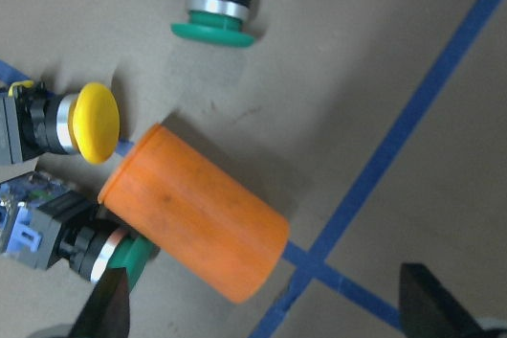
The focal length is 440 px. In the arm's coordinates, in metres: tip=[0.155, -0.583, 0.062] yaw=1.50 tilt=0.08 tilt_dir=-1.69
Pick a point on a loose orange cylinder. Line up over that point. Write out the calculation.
Loose orange cylinder: at (195, 215)
Spot straight below the gripper: (260, 239)
Offset right in the image ≈ -0.028 m
Offset up in the image ≈ 0.011 m
Image right, in the arm's axes = (cos(yaw), sin(yaw)) = (cos(1.50), sin(1.50)) = (0.071, 0.997)
Image up, in the arm's axes = (-sin(yaw), cos(yaw)) = (-0.997, 0.071)
Move = offset right × image right + offset up × image up = -0.028 × (0.071, 0.997) + 0.011 × (-0.997, 0.071) = (-0.013, -0.027) m
New position = tip + move = (0.155, -0.583) + (-0.013, -0.027) = (0.142, -0.610) m
Distance to move = √((-0.013)² + (-0.027)²) = 0.030 m
Lined up to begin with (within 0.02 m)? 0.030 ≥ 0.02, so no
